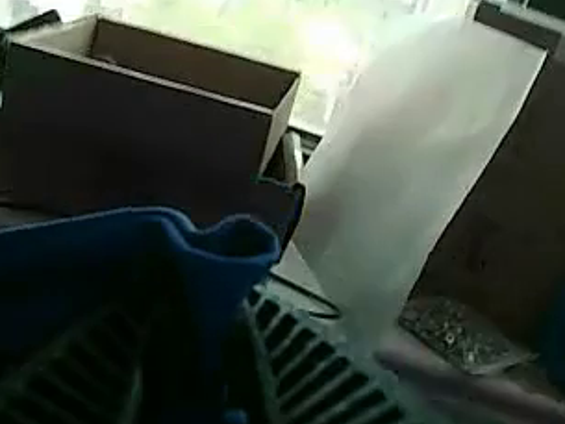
camera distance: pixel (502, 252) less than pixel (295, 17)?
a: No
b: Yes

b

Can you tell how far pixel (199, 336) is from the camera?
a: 224 mm
b: 387 mm
c: 129 mm
d: 75 mm

c

Say whether pixel (402, 254) sits closer to the lens than pixel (369, 0) does.
a: No
b: Yes

b

